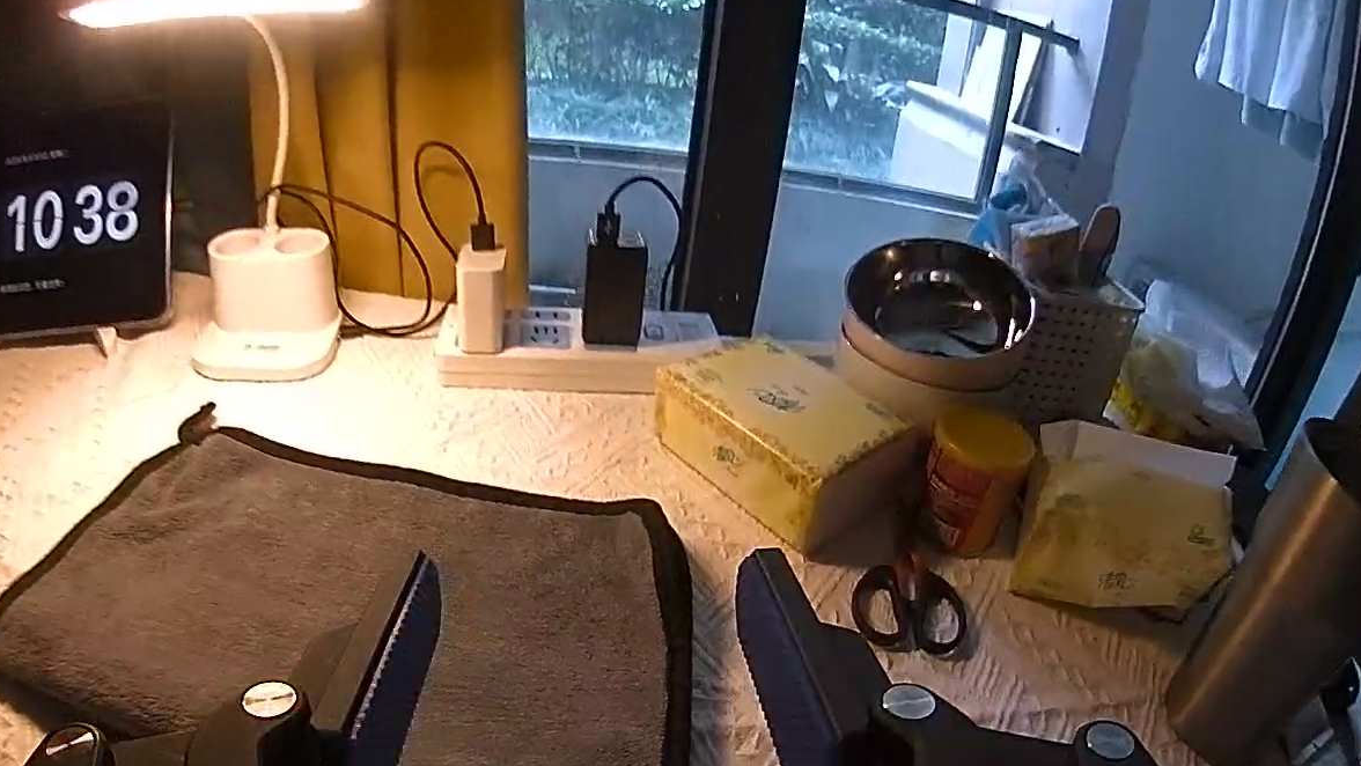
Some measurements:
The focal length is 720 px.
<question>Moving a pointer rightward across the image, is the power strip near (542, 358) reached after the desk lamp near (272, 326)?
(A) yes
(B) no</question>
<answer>(A)</answer>
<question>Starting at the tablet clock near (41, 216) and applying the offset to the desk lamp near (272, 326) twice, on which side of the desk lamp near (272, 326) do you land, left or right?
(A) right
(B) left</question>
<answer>(A)</answer>
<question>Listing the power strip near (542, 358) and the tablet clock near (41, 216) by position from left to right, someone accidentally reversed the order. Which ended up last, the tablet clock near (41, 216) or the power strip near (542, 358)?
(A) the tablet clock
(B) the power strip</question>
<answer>(A)</answer>
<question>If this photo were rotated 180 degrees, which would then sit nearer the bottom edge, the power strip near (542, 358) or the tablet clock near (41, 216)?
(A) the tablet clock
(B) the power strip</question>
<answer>(A)</answer>
